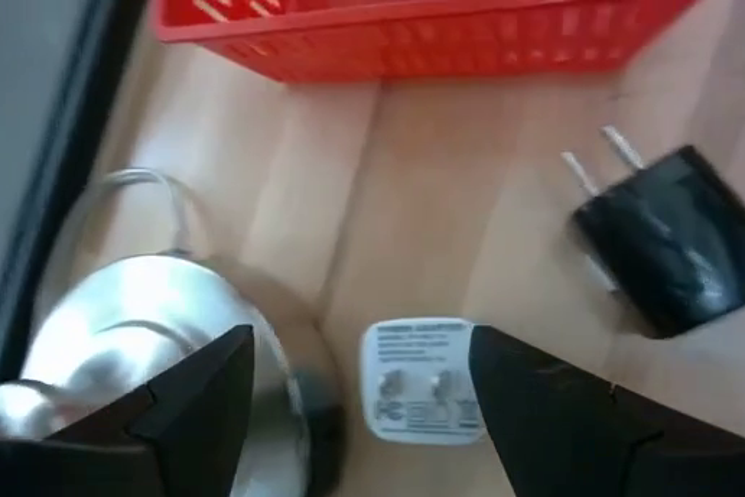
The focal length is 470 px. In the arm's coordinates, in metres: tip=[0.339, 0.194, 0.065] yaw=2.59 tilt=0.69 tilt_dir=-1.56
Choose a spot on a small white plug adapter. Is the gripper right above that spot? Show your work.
Small white plug adapter: at (422, 379)
Going straight down, the gripper lands at: (391, 349)
Error right in the image: about 0.008 m
Error up in the image: about -0.008 m
Image right, in the arm's axes = (cos(yaw), sin(yaw)) = (cos(2.59), sin(2.59)) = (-0.852, 0.524)
Image up, in the arm's axes = (-sin(yaw), cos(yaw)) = (-0.524, -0.852)
Move = error right * image right + error up * image up = 0.008 * (-0.852, 0.524) + (-0.008) * (-0.524, -0.852) = (-0.003, 0.011) m
Goal = tip + move = (0.339, 0.194) + (-0.003, 0.011) = (0.336, 0.205) m
Length of the move = sqrt((-0.003)^2 + 0.011^2) = 0.011 m
Lined up (within 0.02 m)? 0.011 < 0.02, so yes
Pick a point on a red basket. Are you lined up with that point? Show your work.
Red basket: at (419, 36)
Going straight down, the gripper lands at: (391, 349)
Error right in the image: about 0.014 m
Error up in the image: about 0.088 m
Image right, in the arm's axes = (cos(yaw), sin(yaw)) = (cos(2.59), sin(2.59)) = (-0.852, 0.524)
Image up, in the arm's axes = (-sin(yaw), cos(yaw)) = (-0.524, -0.852)
Move = error right * image right + error up * image up = 0.014 * (-0.852, 0.524) + 0.088 * (-0.524, -0.852) = (-0.058, -0.068) m
Goal = tip + move = (0.339, 0.194) + (-0.058, -0.068) = (0.281, 0.126) m
Length of the move = sqrt((-0.058)^2 + (-0.068)^2) = 0.089 m
Lined up (within 0.02 m)? 0.089 >= 0.02, so no
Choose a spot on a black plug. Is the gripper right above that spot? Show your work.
Black plug: at (664, 246)
Going straight down, the gripper lands at: (391, 349)
Error right in the image: about 0.068 m
Error up in the image: about 0.023 m
Image right, in the arm's axes = (cos(yaw), sin(yaw)) = (cos(2.59), sin(2.59)) = (-0.852, 0.524)
Image up, in the arm's axes = (-sin(yaw), cos(yaw)) = (-0.524, -0.852)
Move = error right * image right + error up * image up = 0.068 * (-0.852, 0.524) + 0.023 * (-0.524, -0.852) = (-0.070, 0.016) m
Goal = tip + move = (0.339, 0.194) + (-0.070, 0.016) = (0.269, 0.210) m
Length of the move = sqrt((-0.070)^2 + 0.016^2) = 0.072 m
Lined up (within 0.02 m)? 0.072 >= 0.02, so no
